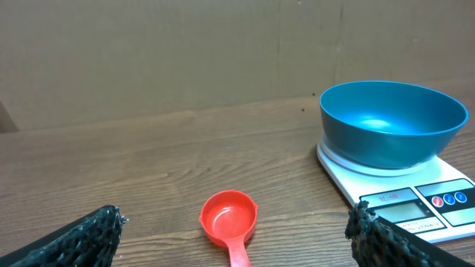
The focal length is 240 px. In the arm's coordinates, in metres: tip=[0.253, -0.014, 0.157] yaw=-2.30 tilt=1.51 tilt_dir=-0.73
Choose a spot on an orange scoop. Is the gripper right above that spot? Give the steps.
Orange scoop: pixel (228, 217)
Going straight down, the gripper lands: below the picture
Error right in the picture ≈ -0.023 m
Error up in the picture ≈ 0.142 m
Picture right, in the arm's axes = (cos(yaw), sin(yaw)) = (cos(-2.30), sin(-2.30)) = (-0.666, -0.746)
Picture up, in the arm's axes = (-sin(yaw), cos(yaw)) = (0.746, -0.666)
Move = error right × picture right + error up × picture up = -0.023 × (-0.666, -0.746) + 0.142 × (0.746, -0.666) = (0.121, -0.077) m
Target = tip + move = (0.253, -0.014) + (0.121, -0.077) = (0.374, -0.091) m
Distance to move = √(0.121² + (-0.077)²) = 0.143 m
Lined up (within 0.02 m)? 0.143 ≥ 0.02, so no
